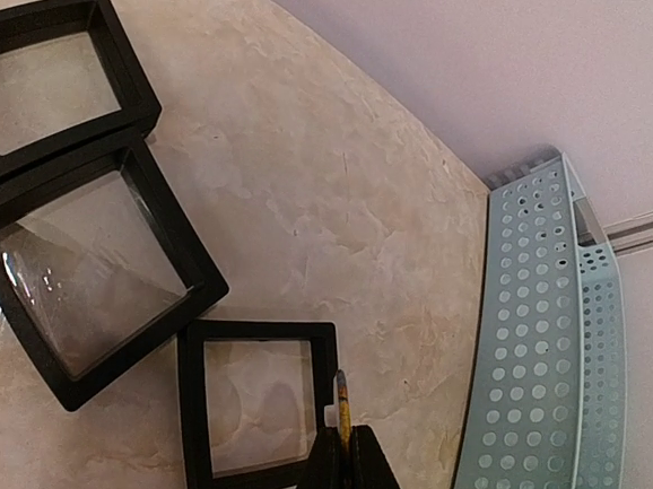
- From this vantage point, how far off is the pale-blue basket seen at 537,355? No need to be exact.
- 0.22m.
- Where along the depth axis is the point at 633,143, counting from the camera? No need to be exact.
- 0.26m.
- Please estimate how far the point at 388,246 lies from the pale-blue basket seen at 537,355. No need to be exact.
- 0.12m.
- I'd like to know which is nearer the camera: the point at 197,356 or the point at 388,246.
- The point at 197,356.
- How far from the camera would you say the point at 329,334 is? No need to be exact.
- 0.17m.
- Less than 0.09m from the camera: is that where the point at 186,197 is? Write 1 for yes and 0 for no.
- 0
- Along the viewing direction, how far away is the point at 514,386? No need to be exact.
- 0.22m.
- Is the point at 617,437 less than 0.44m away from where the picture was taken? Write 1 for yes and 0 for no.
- 1
